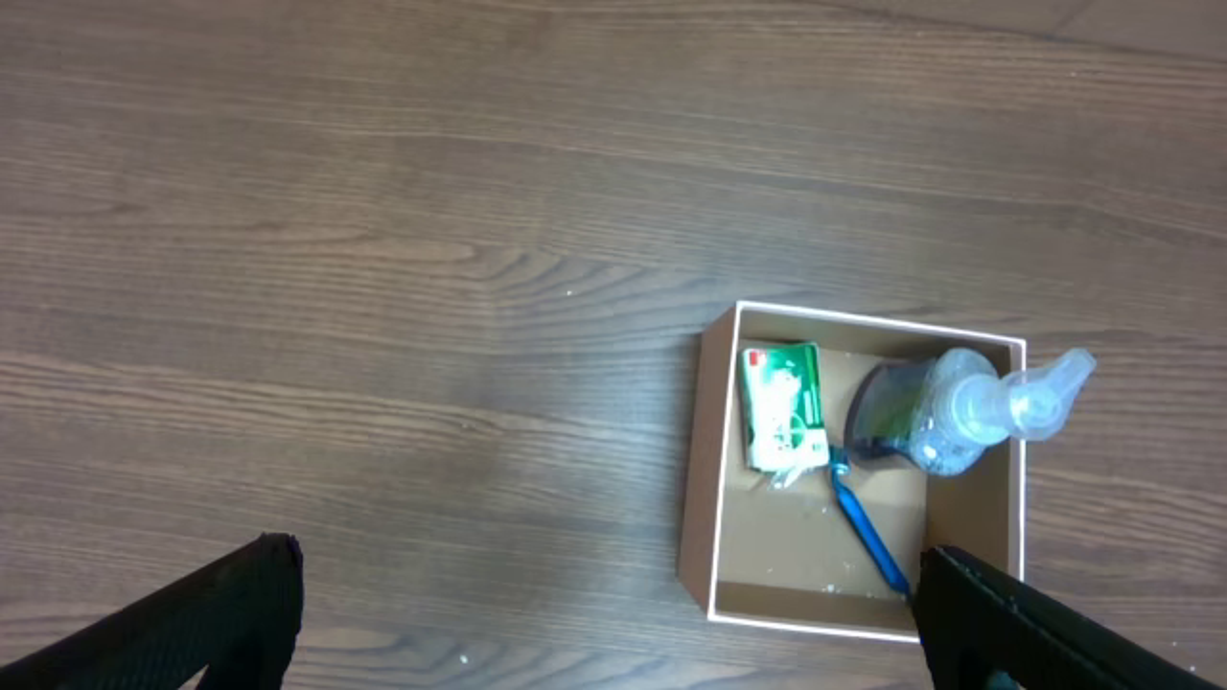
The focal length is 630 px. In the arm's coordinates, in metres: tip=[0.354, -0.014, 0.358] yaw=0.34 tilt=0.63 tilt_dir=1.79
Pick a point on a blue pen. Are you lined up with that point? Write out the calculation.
Blue pen: pixel (867, 533)
Spot straight below the gripper: (570, 479)
Gap right in the picture ≈ 0.216 m
Gap up in the picture ≈ -0.038 m
Picture right, in the arm's axes = (cos(yaw), sin(yaw)) = (cos(0.34), sin(0.34)) = (0.943, 0.333)
Picture up, in the arm's axes = (-sin(yaw), cos(yaw)) = (-0.333, 0.943)
Move = gap right × picture right + gap up × picture up = 0.216 × (0.943, 0.333) + (-0.038) × (-0.333, 0.943) = (0.216, 0.036) m
Goal = tip + move = (0.354, -0.014) + (0.216, 0.036) = (0.570, 0.022) m
Distance to move = √(0.216² + 0.036²) = 0.219 m
Lined up (within 0.02 m)? 0.219 ≥ 0.02, so no
